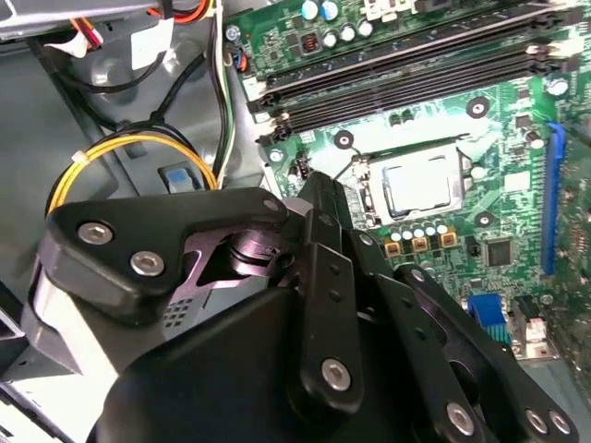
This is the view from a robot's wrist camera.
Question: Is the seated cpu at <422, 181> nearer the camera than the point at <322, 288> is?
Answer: No

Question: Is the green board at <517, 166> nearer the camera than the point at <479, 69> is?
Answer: No

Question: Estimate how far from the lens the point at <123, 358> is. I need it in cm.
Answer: 6.5 cm

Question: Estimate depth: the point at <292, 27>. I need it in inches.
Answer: 7.5 in

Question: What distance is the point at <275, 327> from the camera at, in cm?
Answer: 7.7 cm

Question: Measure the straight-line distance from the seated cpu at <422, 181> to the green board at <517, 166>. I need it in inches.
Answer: 2.2 in

